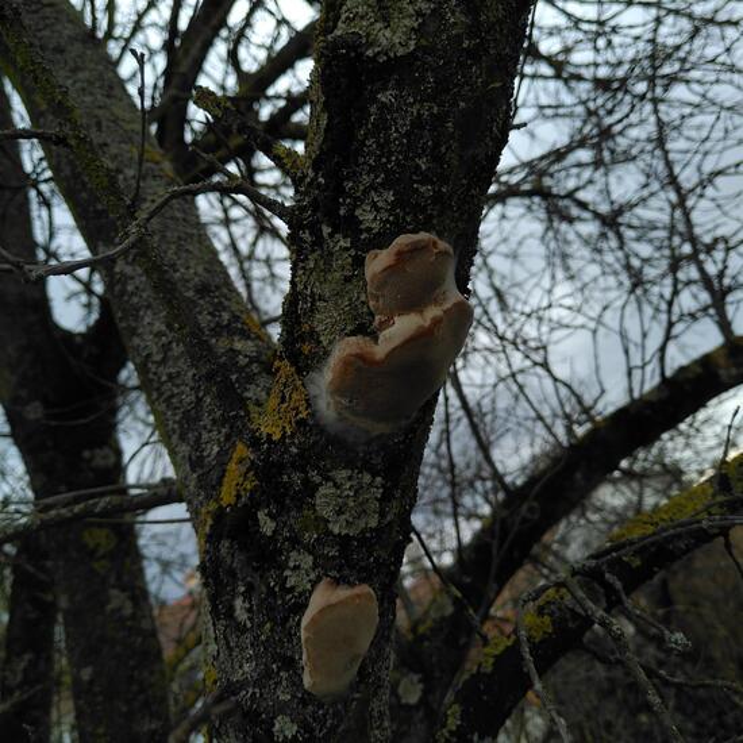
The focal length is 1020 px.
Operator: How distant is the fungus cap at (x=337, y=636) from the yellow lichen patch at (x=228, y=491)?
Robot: Best guess: 12.6 cm.
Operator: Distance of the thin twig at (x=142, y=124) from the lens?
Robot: Its depth is about 67.3 cm.
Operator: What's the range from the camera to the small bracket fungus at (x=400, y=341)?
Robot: Close to 55.7 cm.
